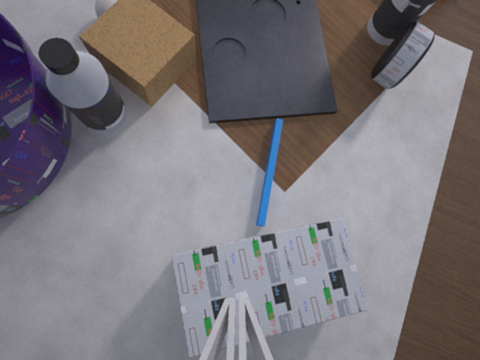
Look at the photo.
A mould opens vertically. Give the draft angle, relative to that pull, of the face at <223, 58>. approx. 90°
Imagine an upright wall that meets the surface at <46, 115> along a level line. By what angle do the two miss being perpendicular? approx. 88°
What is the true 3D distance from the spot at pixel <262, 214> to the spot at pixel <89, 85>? approx. 239 millimeters
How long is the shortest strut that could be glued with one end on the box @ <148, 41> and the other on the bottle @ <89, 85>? approx. 17 millimeters
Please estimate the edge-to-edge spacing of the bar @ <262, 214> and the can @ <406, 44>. approx. 142 millimeters
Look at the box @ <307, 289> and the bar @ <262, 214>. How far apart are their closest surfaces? approx. 10 millimeters
